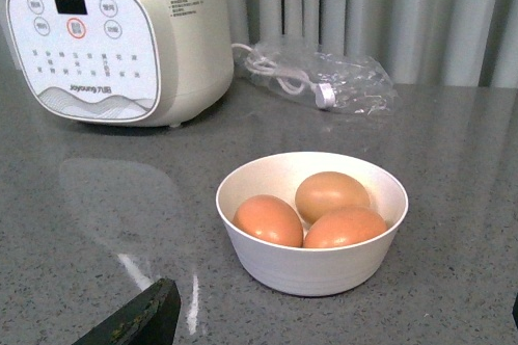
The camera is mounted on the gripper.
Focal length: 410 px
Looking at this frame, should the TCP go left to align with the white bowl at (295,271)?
yes
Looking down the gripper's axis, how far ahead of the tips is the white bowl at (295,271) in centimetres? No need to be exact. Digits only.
10
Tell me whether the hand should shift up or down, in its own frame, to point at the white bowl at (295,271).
down
